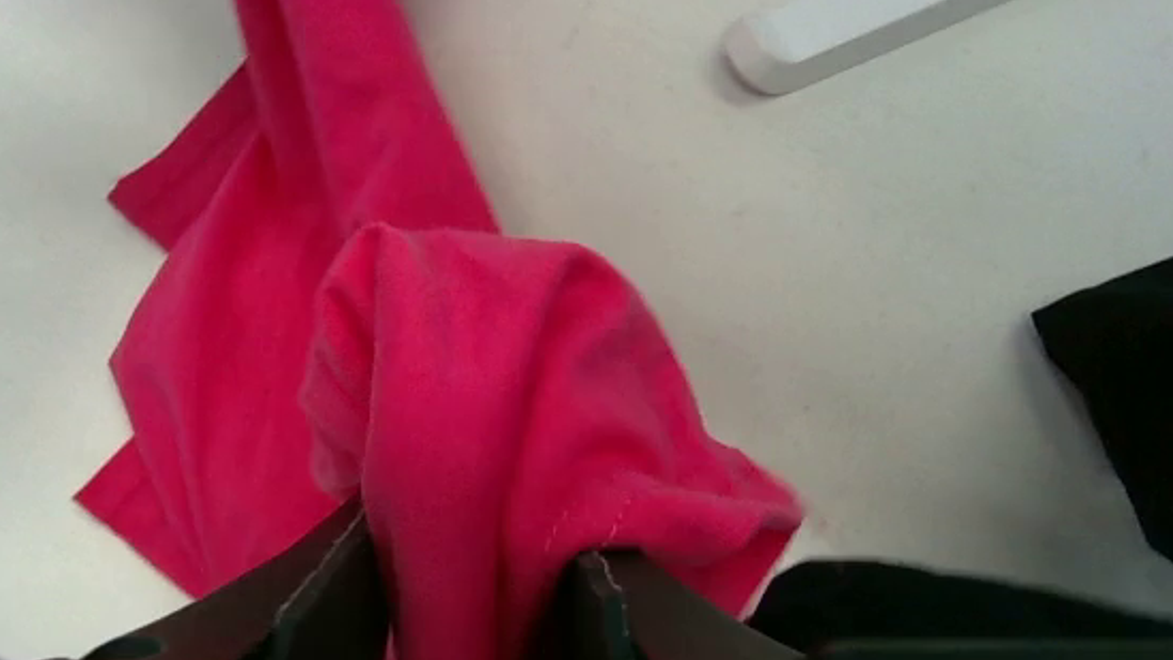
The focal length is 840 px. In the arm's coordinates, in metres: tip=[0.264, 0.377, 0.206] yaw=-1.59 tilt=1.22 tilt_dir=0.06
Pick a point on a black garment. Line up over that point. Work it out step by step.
Black garment: at (1120, 338)
Spot straight below the gripper: (476, 502)
Gap right in the image ≈ 0.182 m
Gap up in the image ≈ 0.080 m
Image right, in the arm's axes = (cos(yaw), sin(yaw)) = (cos(-1.59), sin(-1.59)) = (-0.019, -1.000)
Image up, in the arm's axes = (-sin(yaw), cos(yaw)) = (1.000, -0.019)
Move = gap right × image right + gap up × image up = 0.182 × (-0.019, -1.000) + 0.080 × (1.000, -0.019) = (0.077, -0.184) m
Goal = tip + move = (0.264, 0.377) + (0.077, -0.184) = (0.341, 0.193) m
Length of the move = √(0.077² + (-0.184)²) = 0.199 m
Already lined up (within 0.02 m)? 0.199 ≥ 0.02, so no
